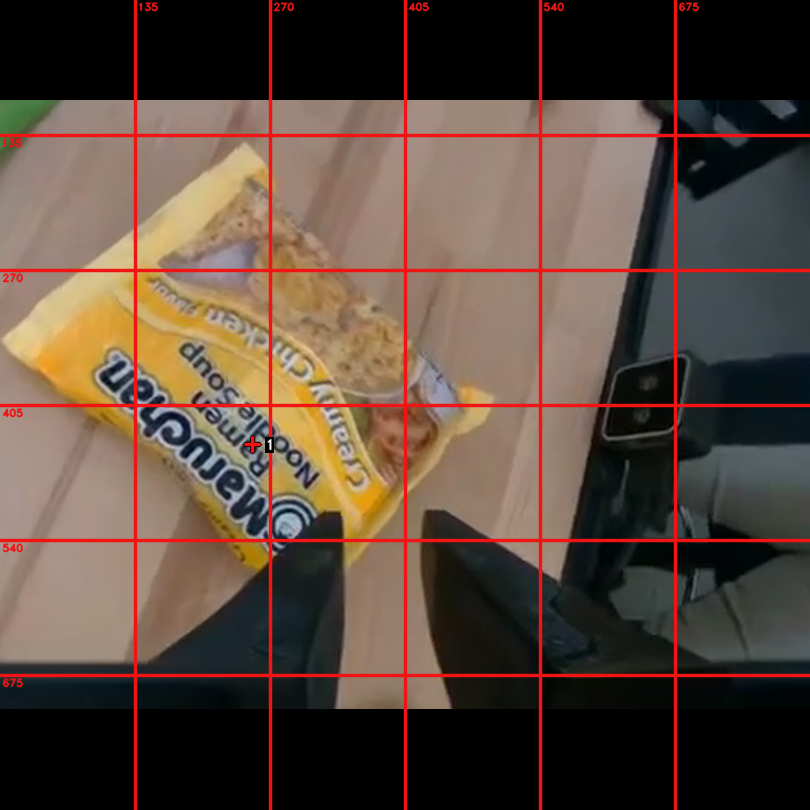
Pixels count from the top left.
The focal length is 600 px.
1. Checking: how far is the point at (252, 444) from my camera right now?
216 millimetres
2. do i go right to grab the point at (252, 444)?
no
